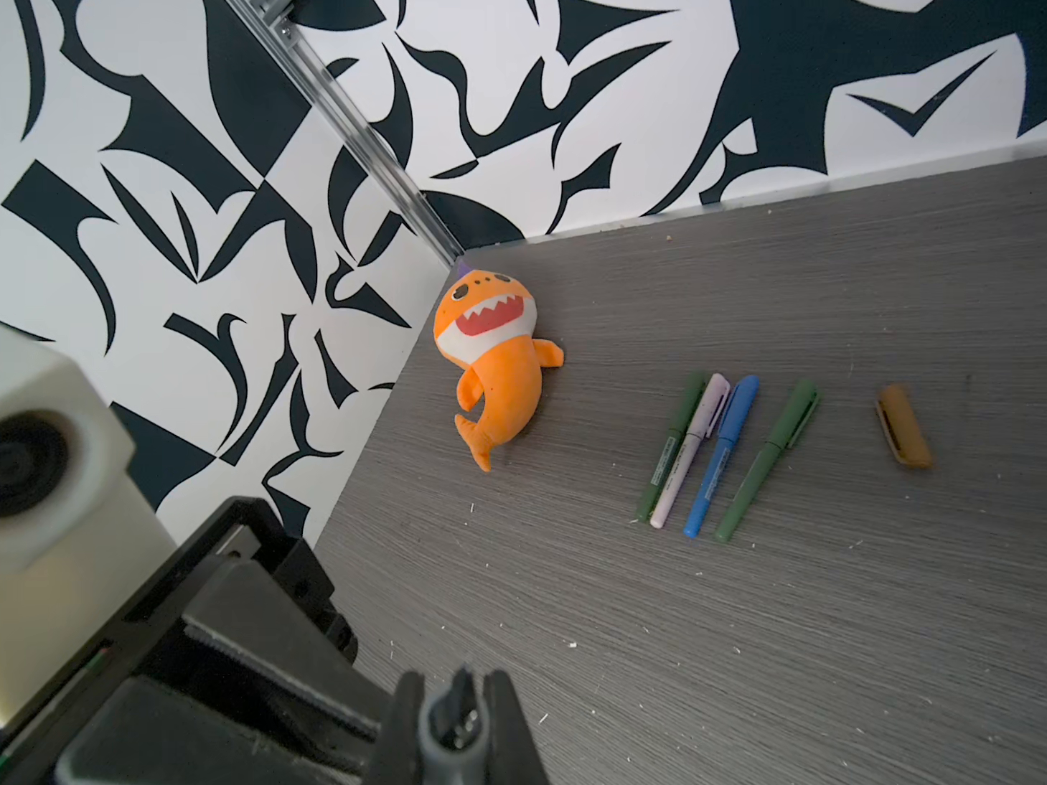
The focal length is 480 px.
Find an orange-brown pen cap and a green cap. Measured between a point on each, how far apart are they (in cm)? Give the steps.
Orange-brown pen cap: pixel (907, 443), depth ≈ 32.0 cm
Green cap: pixel (801, 404), depth ≈ 37.1 cm
Gap in the image plane ≈ 4.2 cm
Depth gap = 37.1 - 32.0 = 5.1 cm
Distance = √(gap in the image plane² + depth gap²) = √(4.2² + 5.1²) = 6.6 cm
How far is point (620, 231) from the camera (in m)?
0.601
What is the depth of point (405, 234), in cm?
81.2
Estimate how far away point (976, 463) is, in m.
0.303
